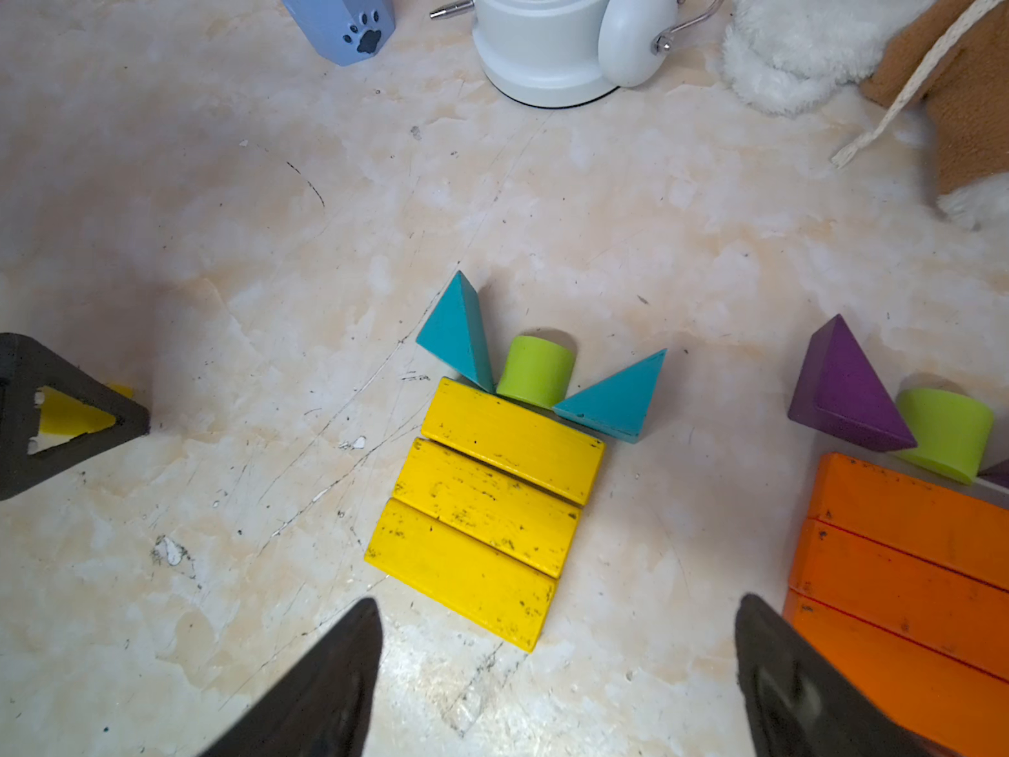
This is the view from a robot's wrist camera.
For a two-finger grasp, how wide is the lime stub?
~3.3 cm
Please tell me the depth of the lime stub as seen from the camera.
~21.6 cm
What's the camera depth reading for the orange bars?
~17.5 cm
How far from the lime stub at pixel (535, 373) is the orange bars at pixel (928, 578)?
~18.2 cm
